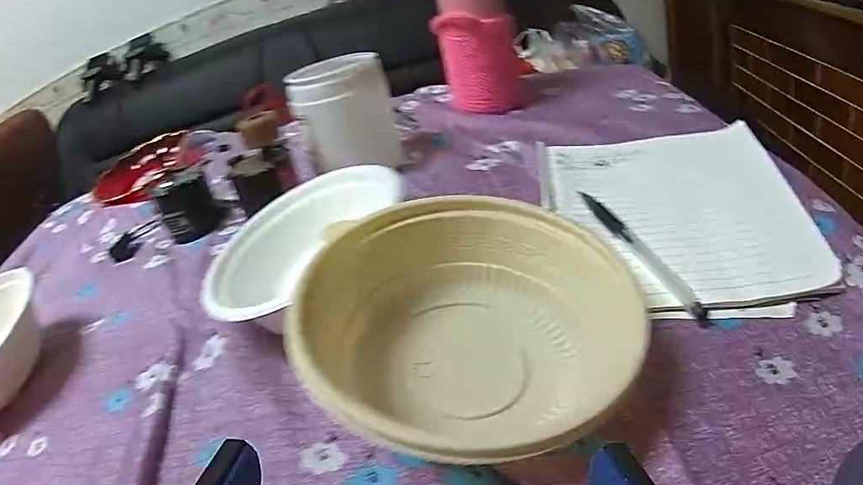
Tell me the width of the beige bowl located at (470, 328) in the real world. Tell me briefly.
14.2cm wide.
